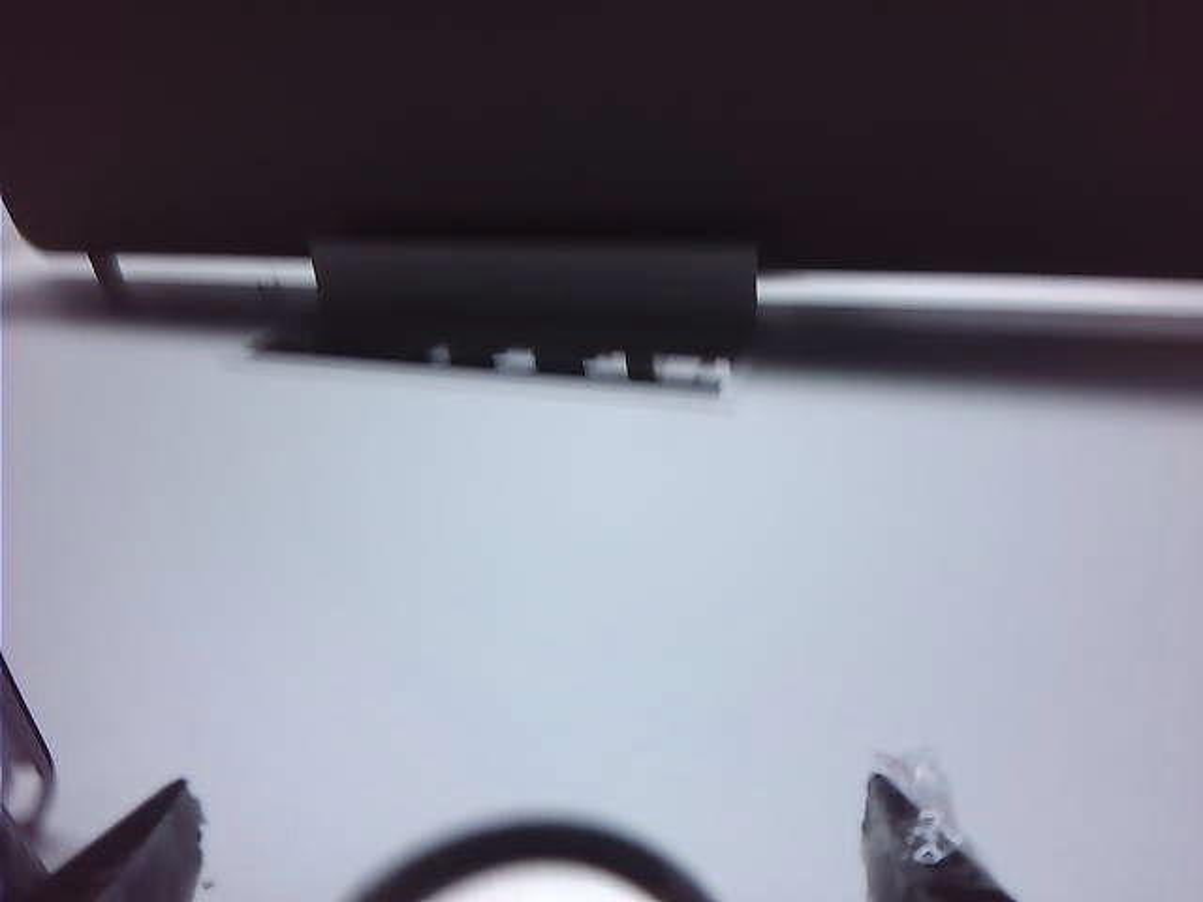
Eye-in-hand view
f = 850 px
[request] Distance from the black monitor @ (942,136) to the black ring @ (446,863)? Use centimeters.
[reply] 43.8cm
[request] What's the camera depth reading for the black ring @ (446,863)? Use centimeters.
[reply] 26.4cm
